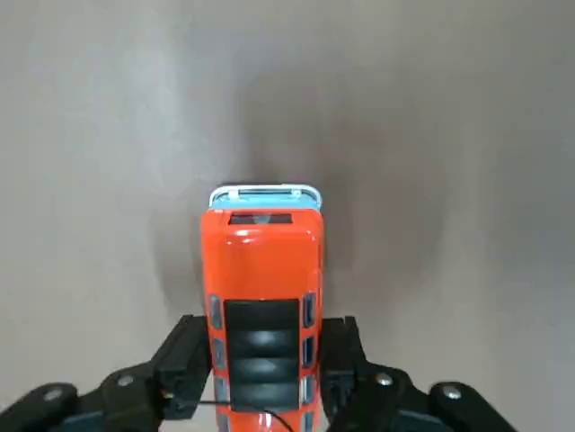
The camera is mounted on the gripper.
In terms of distance from the camera, by what margin does the point at 560,395 exceed the point at 508,27?
a) 0.06 m
b) 0.10 m
c) 0.15 m
Answer: a
In this image, is the point at 517,346 over 0.3 m away from the camera?
a) Yes
b) No
Answer: b
Is the point at 251,153 nearer than 0.3 m to the camera or not?
a) No
b) Yes
Answer: b
Out of the point at 491,85 and the point at 132,379, which one is the farther away?
a) the point at 132,379
b) the point at 491,85
Answer: b
From this vantage point, how far off is the point at 557,33?
a) 0.09 m
b) 0.24 m
c) 0.15 m
Answer: c
How far is the point at 560,395 located from the point at 251,153?
a) 0.35 m
b) 0.23 m
Answer: b
Straight-line distance, the point at 491,85 to the point at 557,33?
a) 0.03 m
b) 0.05 m
Answer: a
